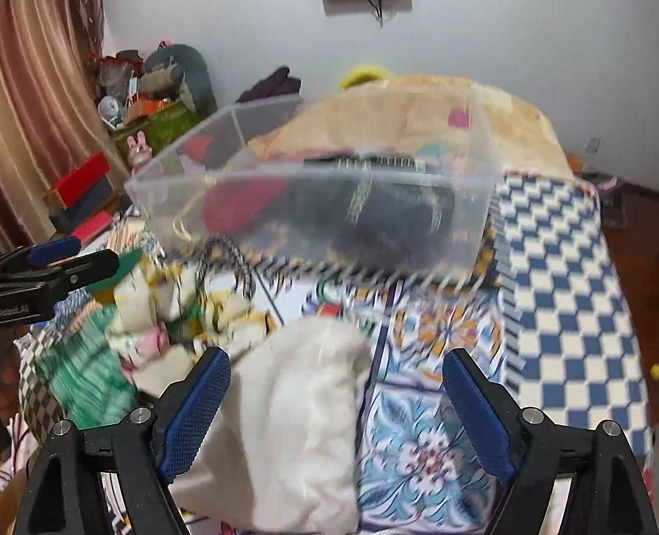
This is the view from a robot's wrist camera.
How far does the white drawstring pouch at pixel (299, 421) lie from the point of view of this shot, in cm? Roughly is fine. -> 11
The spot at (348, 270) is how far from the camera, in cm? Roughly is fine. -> 20
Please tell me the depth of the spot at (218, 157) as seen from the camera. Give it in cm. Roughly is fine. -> 29
